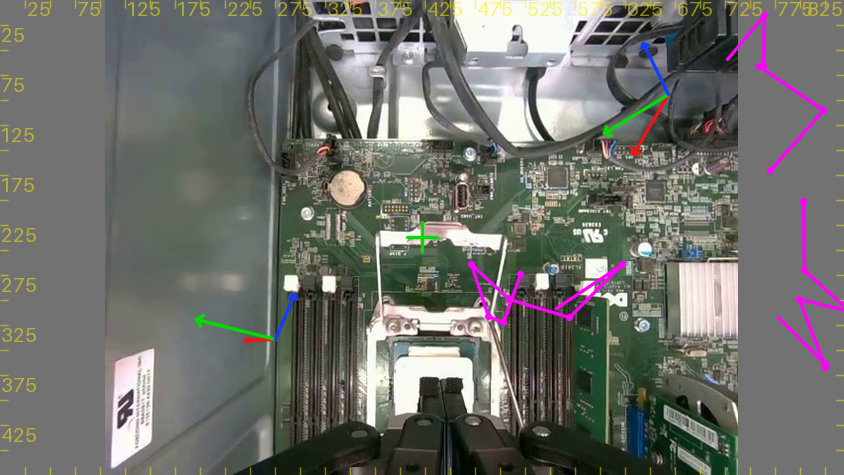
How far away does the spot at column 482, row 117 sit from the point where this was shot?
185 millimeters
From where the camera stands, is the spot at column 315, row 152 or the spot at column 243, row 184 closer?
the spot at column 243, row 184
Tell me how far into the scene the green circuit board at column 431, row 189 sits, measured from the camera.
230 millimeters
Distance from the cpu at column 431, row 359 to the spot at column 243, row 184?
133 millimeters
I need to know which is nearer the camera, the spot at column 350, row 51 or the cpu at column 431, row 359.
the cpu at column 431, row 359
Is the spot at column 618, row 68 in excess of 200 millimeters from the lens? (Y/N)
Y
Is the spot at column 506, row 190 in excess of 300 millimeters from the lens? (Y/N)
N
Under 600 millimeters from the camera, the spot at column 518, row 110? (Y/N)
Y
